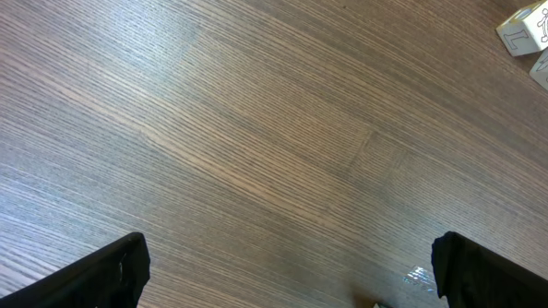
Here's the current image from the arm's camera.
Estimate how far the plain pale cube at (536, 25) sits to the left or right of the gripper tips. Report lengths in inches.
Right by 7.5 inches

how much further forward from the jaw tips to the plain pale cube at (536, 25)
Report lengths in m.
0.182 metres

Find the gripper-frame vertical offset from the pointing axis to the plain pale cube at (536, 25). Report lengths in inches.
Up by 2.1 inches

